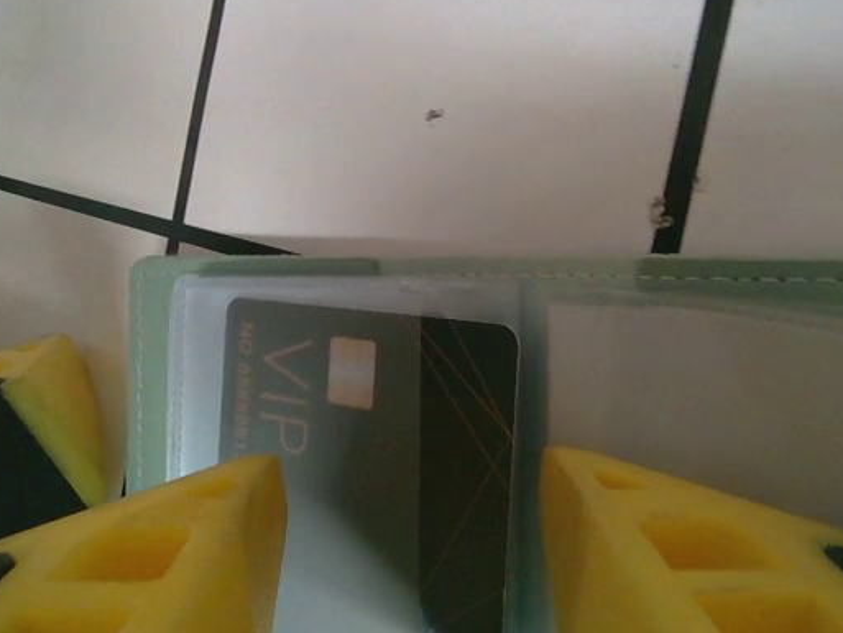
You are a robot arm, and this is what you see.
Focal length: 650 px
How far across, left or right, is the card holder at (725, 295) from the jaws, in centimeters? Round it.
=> right by 4 centimeters
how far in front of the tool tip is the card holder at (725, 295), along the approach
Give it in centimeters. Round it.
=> ~1 centimeter
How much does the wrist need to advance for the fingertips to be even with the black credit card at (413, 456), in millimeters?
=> ~11 millimeters
